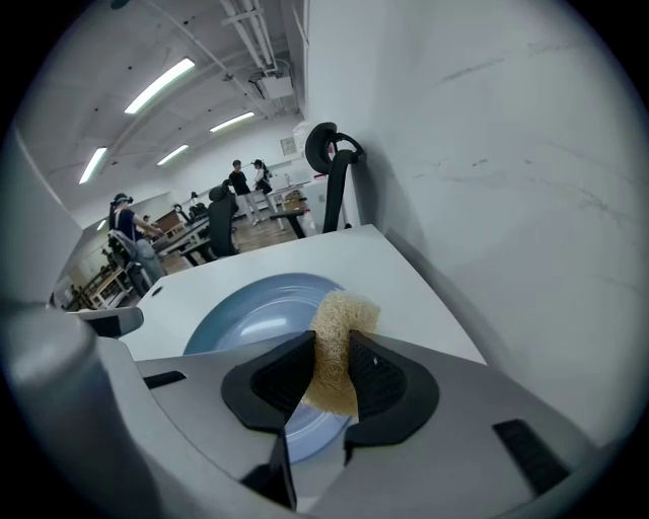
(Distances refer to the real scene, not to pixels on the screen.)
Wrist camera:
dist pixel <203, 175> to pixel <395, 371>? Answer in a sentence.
It's about 6781 millimeters.
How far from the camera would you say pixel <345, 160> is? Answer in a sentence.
The depth is 360 millimeters.
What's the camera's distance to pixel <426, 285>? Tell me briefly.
About 217 millimeters.
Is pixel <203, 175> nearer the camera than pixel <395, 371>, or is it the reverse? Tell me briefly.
pixel <395, 371>
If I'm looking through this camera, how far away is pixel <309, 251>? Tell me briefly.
Around 374 millimeters.
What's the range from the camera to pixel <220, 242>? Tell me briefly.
Depth: 1177 millimeters.
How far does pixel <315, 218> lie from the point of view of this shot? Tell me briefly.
1305 millimeters or so.
